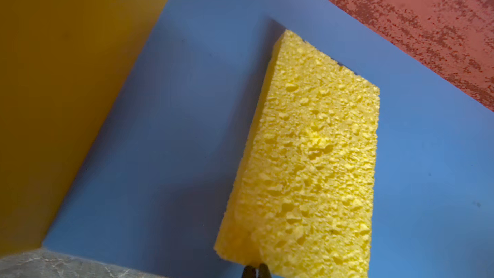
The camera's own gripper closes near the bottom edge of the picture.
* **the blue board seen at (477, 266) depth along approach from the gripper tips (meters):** 0.05
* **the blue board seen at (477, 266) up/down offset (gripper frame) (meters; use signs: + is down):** 0.06
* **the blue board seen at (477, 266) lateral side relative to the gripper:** right
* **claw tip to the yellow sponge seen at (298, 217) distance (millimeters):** 30
